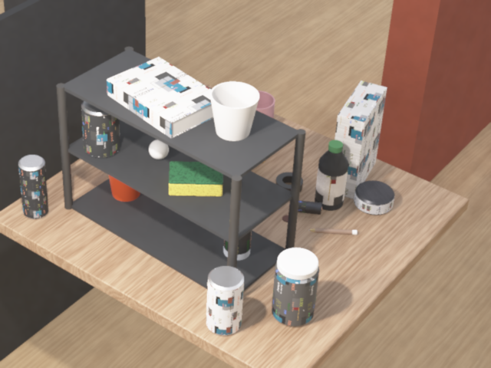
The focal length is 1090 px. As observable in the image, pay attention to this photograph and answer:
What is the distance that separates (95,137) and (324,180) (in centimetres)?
49.2

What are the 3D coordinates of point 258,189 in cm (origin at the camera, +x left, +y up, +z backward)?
(-2.5, -1.1, -214.2)

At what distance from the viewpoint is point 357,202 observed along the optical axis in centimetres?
234.7

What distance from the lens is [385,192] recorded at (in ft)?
7.724

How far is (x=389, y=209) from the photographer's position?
2.349 m

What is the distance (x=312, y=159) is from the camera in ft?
8.181

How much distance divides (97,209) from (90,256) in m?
0.140

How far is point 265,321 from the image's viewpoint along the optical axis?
2.075m

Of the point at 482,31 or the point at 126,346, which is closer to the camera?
the point at 126,346

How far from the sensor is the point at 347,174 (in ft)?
7.613

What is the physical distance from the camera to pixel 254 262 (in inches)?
86.40

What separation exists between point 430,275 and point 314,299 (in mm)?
1210

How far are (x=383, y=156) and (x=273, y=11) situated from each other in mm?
1227

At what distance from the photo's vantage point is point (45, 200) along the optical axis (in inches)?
89.13

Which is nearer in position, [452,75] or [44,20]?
[44,20]

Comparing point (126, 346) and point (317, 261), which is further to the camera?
point (126, 346)

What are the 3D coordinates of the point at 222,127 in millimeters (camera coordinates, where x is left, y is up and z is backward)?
(41, 103, -1995)
